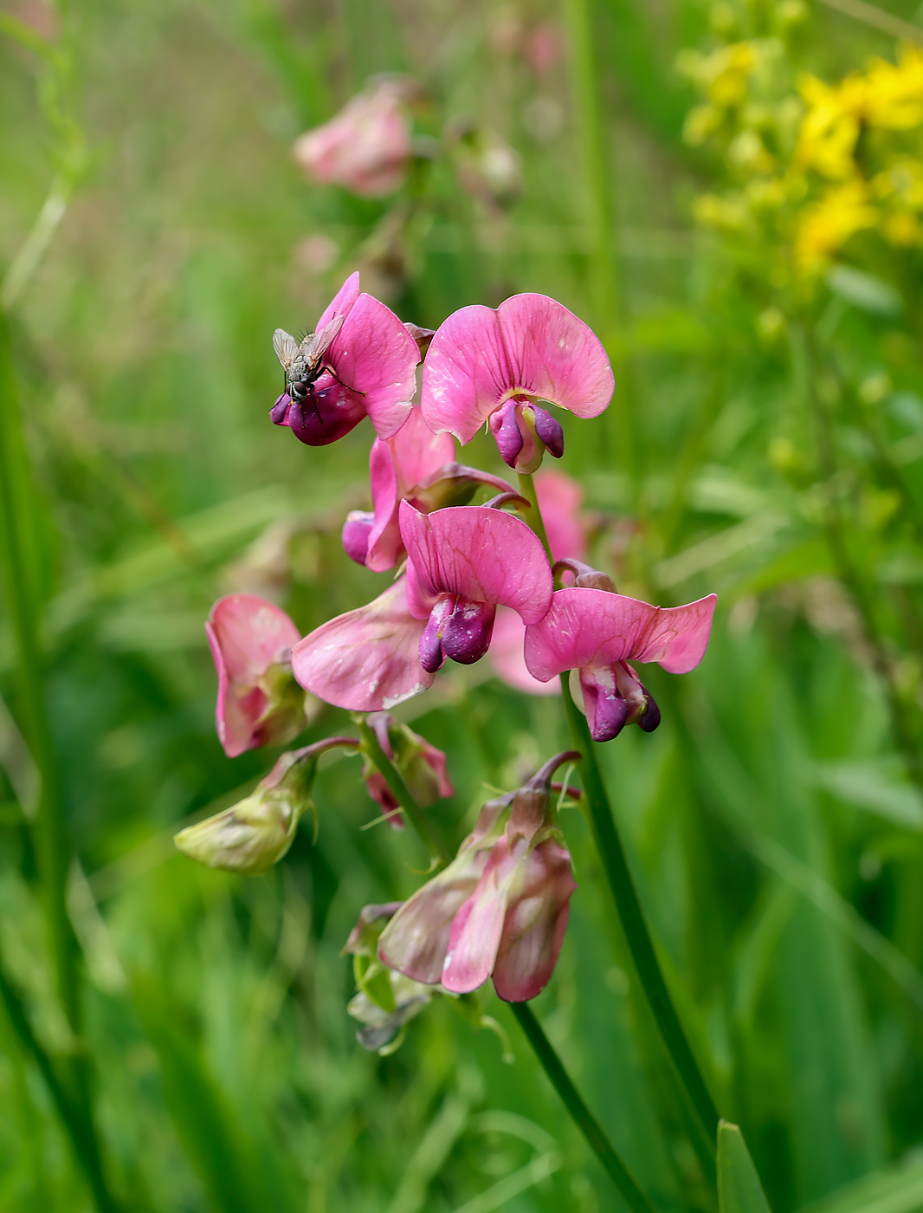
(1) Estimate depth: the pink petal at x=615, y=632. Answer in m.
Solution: 0.141 meters
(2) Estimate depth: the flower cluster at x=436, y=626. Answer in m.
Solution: 0.145 meters
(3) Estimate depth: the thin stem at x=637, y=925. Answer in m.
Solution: 0.146 meters
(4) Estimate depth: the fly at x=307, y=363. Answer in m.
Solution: 0.145 meters
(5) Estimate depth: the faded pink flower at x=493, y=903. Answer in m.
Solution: 0.146 meters
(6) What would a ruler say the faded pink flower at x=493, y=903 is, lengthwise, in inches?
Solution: 1.0 inches
